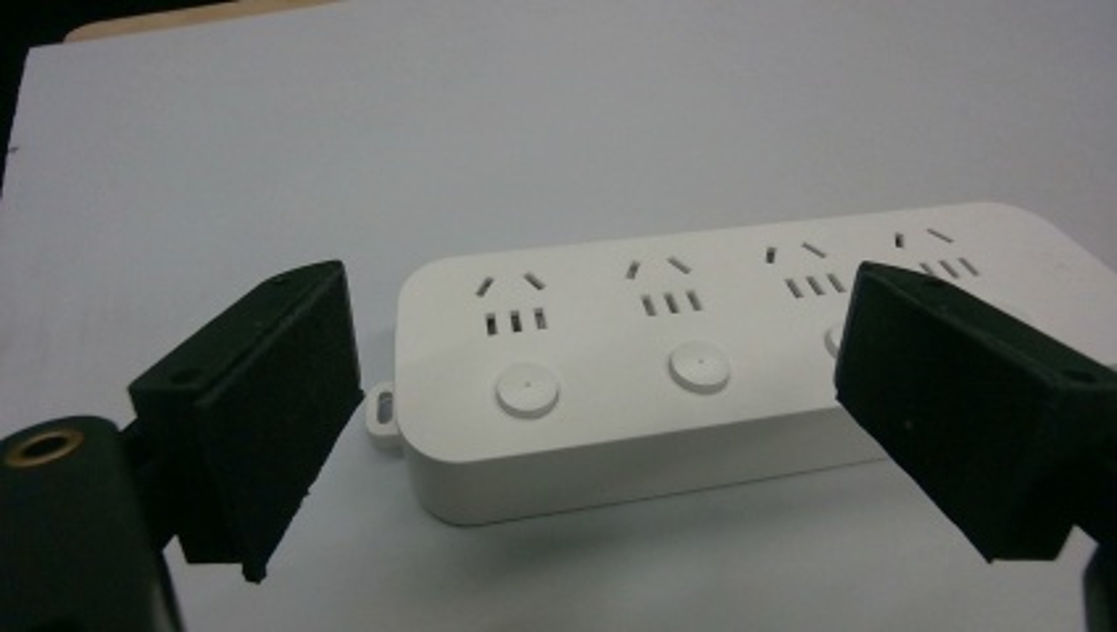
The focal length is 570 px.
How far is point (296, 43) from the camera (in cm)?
36.7
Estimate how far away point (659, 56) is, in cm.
35.3
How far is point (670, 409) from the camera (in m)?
0.133
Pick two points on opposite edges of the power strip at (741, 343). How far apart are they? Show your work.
True span ≈ 7.4 cm
Edges: (729, 231), (756, 477)
Span in pixels = sqrt((756 - 729)^2 + (477 - 231)^2) = 247 px
